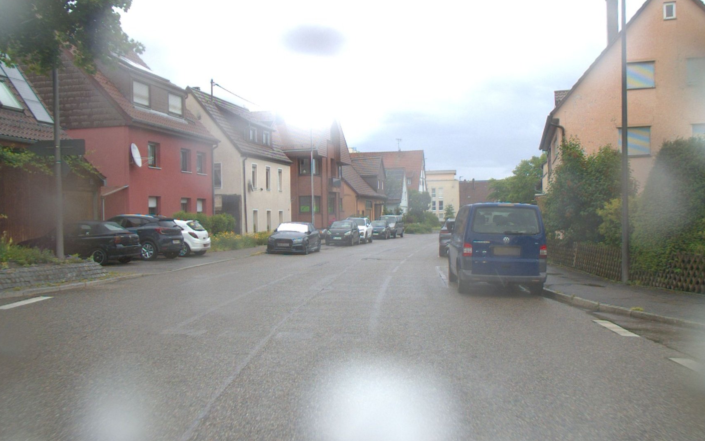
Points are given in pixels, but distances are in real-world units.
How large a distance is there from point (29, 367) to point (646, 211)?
1263 cm

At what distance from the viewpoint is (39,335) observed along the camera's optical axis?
8.79 meters

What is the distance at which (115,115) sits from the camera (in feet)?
93.6

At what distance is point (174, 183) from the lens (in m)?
32.1

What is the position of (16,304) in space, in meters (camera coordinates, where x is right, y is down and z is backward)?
(-5.93, 1.41, -11.61)

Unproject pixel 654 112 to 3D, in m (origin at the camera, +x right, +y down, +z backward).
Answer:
(12.35, -4.21, -27.26)

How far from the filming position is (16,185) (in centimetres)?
2220

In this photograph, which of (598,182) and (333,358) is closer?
(333,358)

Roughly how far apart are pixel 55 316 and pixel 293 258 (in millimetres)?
16963

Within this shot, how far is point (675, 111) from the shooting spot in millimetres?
27068

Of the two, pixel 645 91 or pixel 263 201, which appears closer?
pixel 645 91

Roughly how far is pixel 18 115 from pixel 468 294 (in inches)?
677

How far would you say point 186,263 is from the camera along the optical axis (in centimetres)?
2297

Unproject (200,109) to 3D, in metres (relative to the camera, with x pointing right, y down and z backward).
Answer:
(-9.33, -6.52, -40.54)

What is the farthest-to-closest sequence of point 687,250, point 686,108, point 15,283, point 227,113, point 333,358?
1. point 227,113
2. point 686,108
3. point 687,250
4. point 15,283
5. point 333,358

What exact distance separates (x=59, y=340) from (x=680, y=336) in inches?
337

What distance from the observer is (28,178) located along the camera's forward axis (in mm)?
22857

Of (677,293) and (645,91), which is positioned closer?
(677,293)

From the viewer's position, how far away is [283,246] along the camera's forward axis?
2935cm

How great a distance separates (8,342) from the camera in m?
8.32

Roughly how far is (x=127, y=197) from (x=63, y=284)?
49.9ft

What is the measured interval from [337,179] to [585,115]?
114 ft

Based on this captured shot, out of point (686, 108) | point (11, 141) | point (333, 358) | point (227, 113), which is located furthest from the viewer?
point (227, 113)
